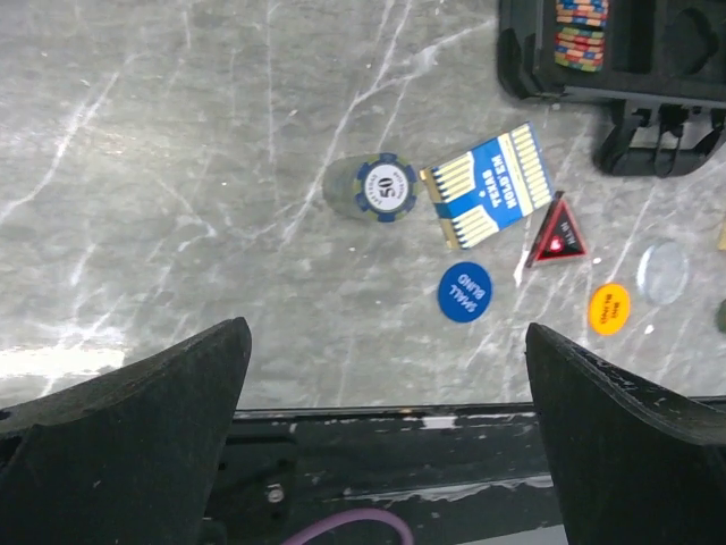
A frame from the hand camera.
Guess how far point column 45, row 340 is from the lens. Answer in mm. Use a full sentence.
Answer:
The distance between the lens and point column 45, row 340 is 298 millimeters.
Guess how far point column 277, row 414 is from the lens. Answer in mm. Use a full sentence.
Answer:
The distance between the lens and point column 277, row 414 is 351 millimeters.
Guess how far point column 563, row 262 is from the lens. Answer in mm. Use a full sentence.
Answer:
The distance between the lens and point column 563, row 262 is 417 millimeters.
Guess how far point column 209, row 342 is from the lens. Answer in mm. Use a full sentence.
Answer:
The distance between the lens and point column 209, row 342 is 124 millimeters.
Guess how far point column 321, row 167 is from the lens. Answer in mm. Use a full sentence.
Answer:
The distance between the lens and point column 321, row 167 is 335 millimeters.
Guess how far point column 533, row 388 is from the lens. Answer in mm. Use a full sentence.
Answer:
The distance between the lens and point column 533, row 388 is 136 millimeters.
